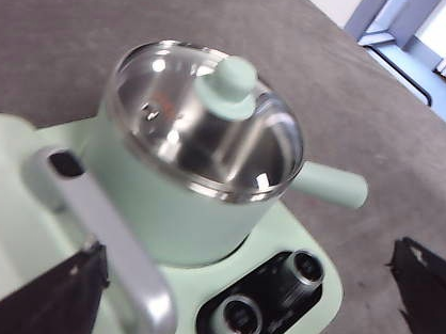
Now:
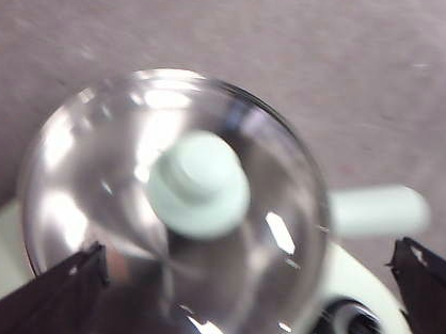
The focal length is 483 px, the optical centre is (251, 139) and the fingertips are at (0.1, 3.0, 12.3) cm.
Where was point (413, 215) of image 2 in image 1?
[357, 192]
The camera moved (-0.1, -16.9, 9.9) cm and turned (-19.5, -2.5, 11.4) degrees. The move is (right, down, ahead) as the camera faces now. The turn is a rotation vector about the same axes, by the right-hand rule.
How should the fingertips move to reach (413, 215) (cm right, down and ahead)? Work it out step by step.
In image 1: (357, 192)
Lens distortion: small
Without the rotation = (357, 192) rotated by (19.5, 2.5, -11.4) degrees = (375, 1)
Parallax in y = 1 - 215 = -214 px
Pixels from centre = 1 - 139 = -138 px
Depth = (focal length * move down - pixels from centre * move ahead) / parallax = (483 * (-16.9) - (-138) * 9.9) / (-214) = (-8162.7 - (-1366.2)) / (-214) = -6796.5 / (-214) = 31.8 cm
Right of the camera = (x - centre x) * depth / focal length = (413 - 251) * 31.8 / 483 = 10.7 cm
Down from the camera = (y - centre y) * depth / focal length = (215 - 139) * 31.8 / 483 = 5.0 cm
From the fingertips = (right, down, depth) - fingertips = (10.7, 5.0, 31.8) - (0.1, 3.0, 12.3) = (10.6, 2.0, 19.5) cm
Between the fingers? no
